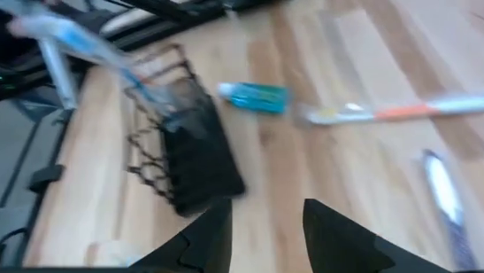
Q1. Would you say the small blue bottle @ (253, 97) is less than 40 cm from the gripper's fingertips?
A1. Yes

